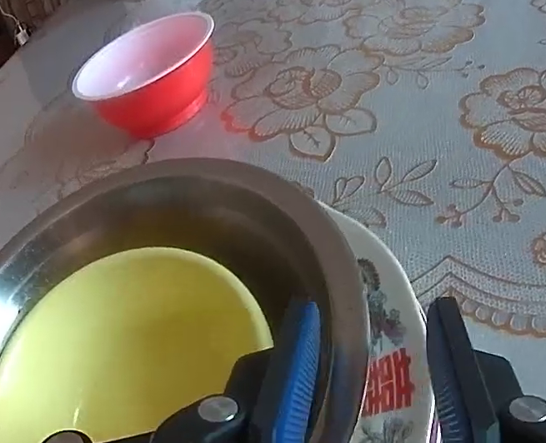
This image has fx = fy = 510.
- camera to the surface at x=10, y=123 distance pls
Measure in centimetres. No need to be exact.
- Looks like 49 cm.
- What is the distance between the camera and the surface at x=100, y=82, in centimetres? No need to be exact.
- It's 38 cm away.
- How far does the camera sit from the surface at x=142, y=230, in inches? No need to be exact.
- Somewhere near 8 in.
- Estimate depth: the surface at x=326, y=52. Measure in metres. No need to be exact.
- Depth: 0.38 m.
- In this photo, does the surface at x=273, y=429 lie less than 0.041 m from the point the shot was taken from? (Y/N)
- N
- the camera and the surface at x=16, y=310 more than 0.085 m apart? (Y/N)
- Y
